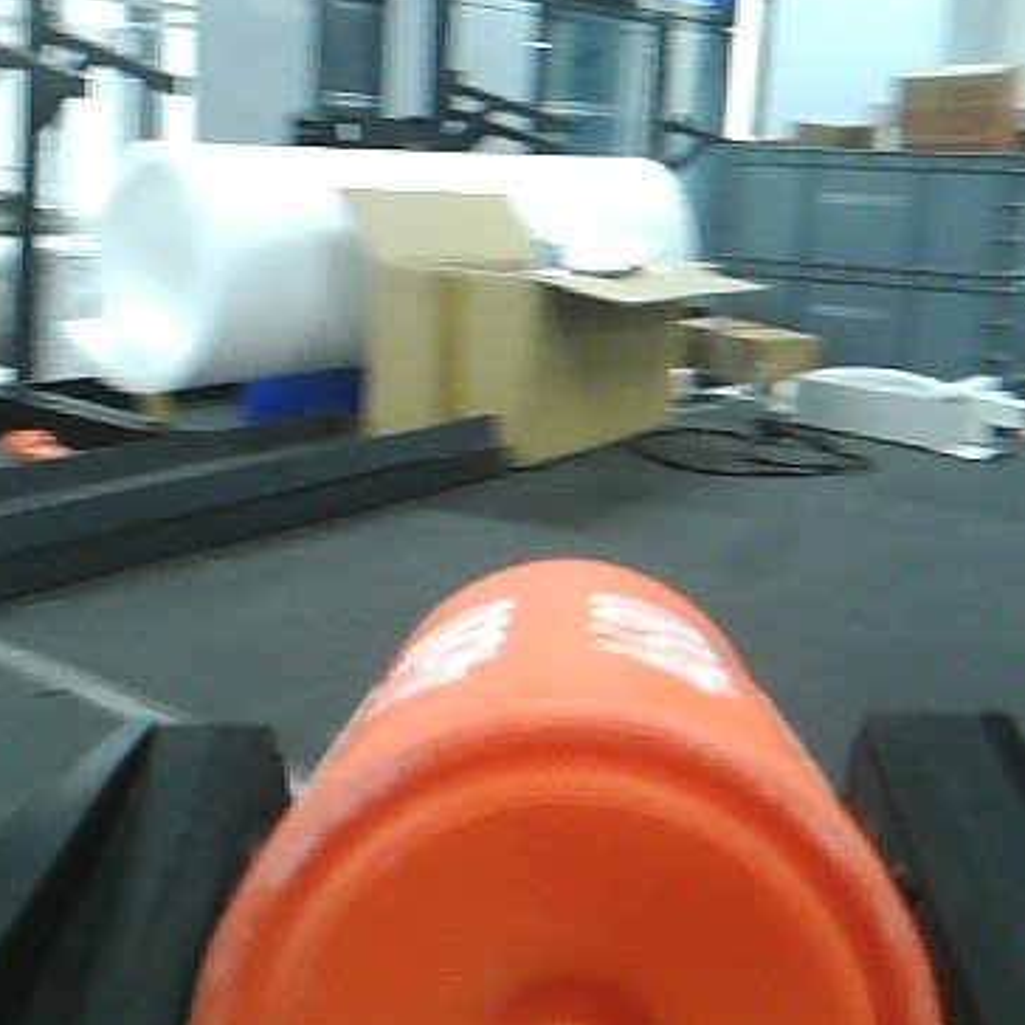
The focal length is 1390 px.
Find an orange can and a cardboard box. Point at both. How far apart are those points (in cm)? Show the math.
Orange can: at (564, 908), depth ≈ 8.9 cm
Cardboard box: at (564, 353), depth ≈ 186.1 cm
Offset in the image plane ≈ 11.3 cm
Depth offset = 186.1 − 8.9 = 177.2 cm
Straight-line distance = √(offset in the image plane² + depth offset²) = √(11.3² + 177.2²) = 177.6 cm
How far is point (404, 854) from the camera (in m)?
0.089
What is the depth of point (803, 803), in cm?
9.0
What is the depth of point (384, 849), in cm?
8.9
